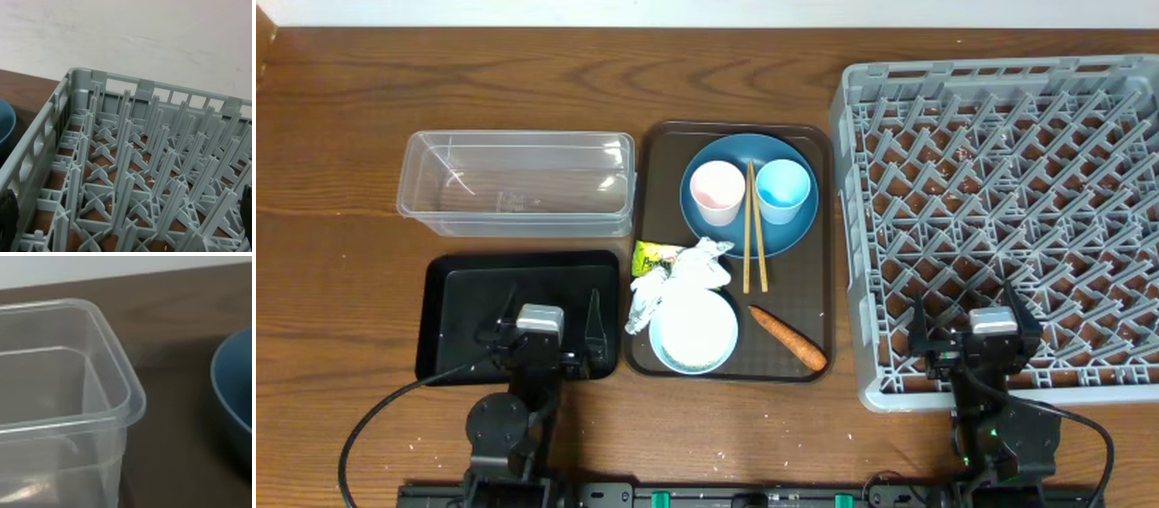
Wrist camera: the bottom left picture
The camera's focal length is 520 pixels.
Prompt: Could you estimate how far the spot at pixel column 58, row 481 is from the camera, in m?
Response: 0.254

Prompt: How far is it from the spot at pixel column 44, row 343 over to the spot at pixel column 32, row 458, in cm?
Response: 12.2

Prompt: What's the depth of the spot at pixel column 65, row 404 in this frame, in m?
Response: 0.373

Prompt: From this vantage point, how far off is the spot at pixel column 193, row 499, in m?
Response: 0.332

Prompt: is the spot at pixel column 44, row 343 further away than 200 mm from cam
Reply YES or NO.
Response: YES

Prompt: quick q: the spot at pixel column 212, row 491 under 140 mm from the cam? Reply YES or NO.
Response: NO

